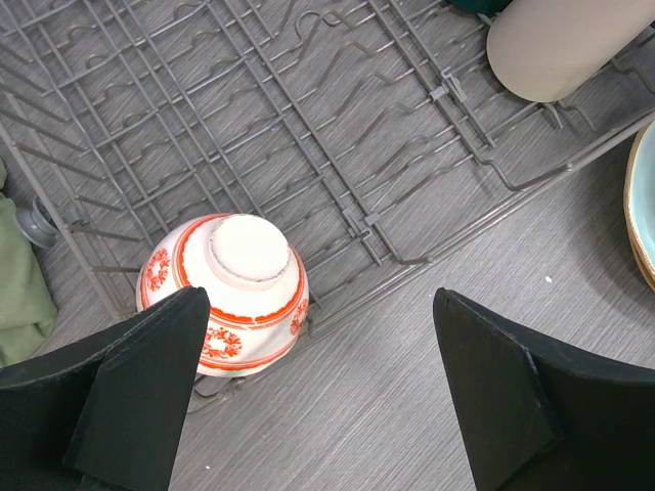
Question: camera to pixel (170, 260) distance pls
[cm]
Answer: about 23.2 cm

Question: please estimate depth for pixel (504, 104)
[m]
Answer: about 0.332 m

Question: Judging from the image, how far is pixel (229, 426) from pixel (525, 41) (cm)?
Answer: about 36.1 cm

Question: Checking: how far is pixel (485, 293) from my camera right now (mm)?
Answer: about 319 mm

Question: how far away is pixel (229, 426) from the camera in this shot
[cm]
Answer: about 31.0 cm

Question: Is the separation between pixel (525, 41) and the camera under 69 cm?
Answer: yes

